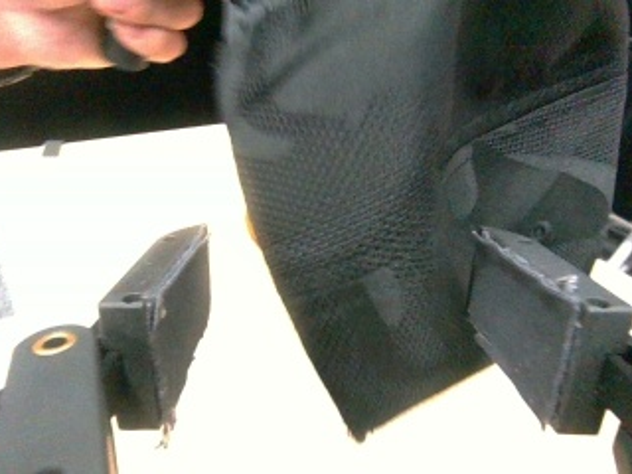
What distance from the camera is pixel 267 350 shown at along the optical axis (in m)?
0.347

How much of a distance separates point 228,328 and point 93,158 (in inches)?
12.64

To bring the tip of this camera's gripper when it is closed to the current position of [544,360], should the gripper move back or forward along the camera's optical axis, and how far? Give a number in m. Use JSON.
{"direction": "back", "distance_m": 0.033}

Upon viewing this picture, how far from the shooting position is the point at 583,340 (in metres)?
0.071

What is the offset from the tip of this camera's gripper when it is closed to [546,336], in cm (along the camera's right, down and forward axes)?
(3.8, 1.0, -3.4)

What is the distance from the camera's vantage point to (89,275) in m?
0.371

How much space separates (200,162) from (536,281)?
0.537 m

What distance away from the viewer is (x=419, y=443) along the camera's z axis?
1.010 ft

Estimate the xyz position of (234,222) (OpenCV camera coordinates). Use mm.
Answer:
(-92, -17, 478)

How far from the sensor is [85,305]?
1.128 ft

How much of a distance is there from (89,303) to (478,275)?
335mm

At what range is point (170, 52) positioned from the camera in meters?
0.222

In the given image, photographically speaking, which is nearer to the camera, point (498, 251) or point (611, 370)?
point (611, 370)

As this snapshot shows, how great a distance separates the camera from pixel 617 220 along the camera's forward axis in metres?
1.980

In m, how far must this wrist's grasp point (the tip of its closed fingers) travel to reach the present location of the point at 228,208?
0.401

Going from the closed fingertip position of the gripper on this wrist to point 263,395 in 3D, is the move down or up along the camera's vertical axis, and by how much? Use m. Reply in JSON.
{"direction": "down", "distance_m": 0.108}

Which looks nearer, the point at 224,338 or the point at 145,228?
the point at 224,338

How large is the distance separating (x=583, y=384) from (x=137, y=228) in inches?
16.97

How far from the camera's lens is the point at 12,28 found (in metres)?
0.201

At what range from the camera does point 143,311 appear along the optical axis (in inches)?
2.63

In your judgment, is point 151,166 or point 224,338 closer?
point 224,338

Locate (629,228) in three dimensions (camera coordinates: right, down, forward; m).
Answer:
(1.374, -0.039, 1.936)

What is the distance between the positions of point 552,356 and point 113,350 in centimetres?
7.6

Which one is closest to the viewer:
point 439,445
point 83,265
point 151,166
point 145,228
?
point 439,445

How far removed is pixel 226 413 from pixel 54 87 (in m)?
1.256

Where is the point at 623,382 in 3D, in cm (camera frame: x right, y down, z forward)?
(4.8, 2.3, 6.9)

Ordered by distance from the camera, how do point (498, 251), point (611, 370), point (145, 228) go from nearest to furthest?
point (611, 370) < point (498, 251) < point (145, 228)
